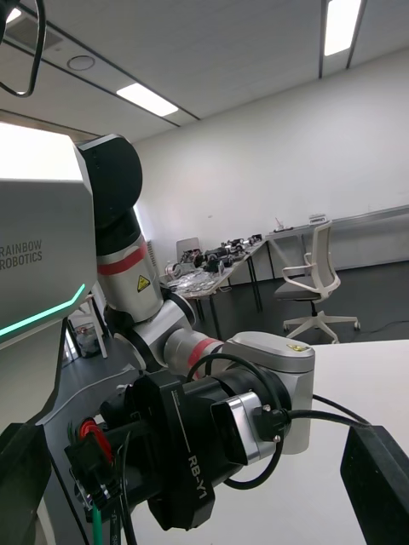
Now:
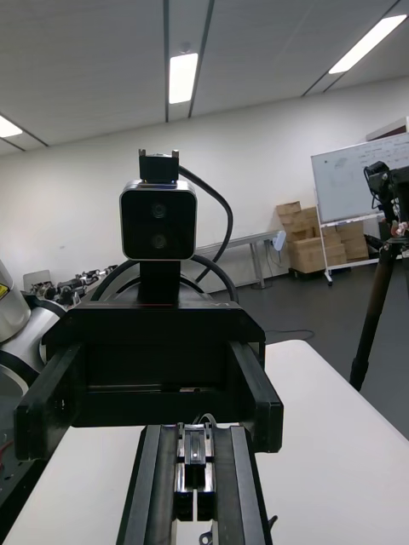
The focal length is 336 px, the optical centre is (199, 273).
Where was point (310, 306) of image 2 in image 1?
out of view
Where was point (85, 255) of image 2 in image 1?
[231, 224]
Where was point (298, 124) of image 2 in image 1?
out of view
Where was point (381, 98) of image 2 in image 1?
out of view
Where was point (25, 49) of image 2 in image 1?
[183, 29]
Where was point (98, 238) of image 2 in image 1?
[243, 208]
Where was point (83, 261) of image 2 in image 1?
[229, 229]
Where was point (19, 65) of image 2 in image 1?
[176, 46]
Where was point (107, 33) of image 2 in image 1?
out of view
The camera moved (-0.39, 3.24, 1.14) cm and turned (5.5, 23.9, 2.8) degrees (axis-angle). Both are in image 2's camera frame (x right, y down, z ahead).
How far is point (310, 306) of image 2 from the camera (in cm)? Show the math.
Match in image 1: out of view, so can't triangulate
Estimated depth ≈ 345.7 cm
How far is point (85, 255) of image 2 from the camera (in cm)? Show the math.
Match in image 1: (231, 224)
Lens distortion: small
Corrected for the turn = (231, 224) rotated by (-5.5, -23.9, -2.8) degrees = (85, 257)
Shift in y = 257 − 255 = 2 px, too small to triangulate
Estimated depth ≈ 456.2 cm
